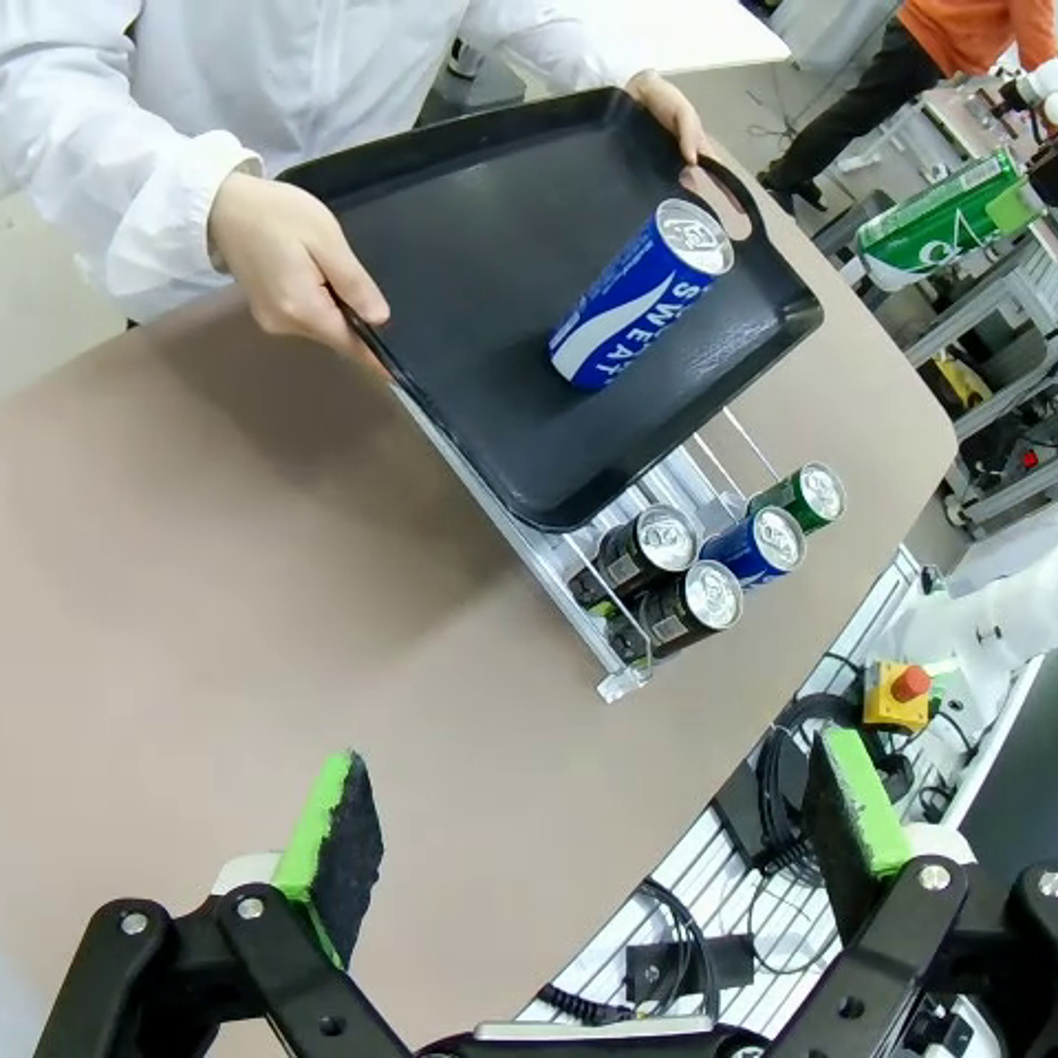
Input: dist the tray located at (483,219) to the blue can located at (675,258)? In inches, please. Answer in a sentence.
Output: distance from the tray located at (483,219) to the blue can located at (675,258) is roughly 7.4 inches
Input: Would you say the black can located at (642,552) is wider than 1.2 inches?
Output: Yes.
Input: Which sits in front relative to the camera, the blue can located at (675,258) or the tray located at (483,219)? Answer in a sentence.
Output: Between the blue can located at (675,258) and the tray located at (483,219), the lens is nearest to the blue can.
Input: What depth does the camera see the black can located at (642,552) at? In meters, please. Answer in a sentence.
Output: Along the camera's viewing axis, the black can located at (642,552) is 0.548 meters out.
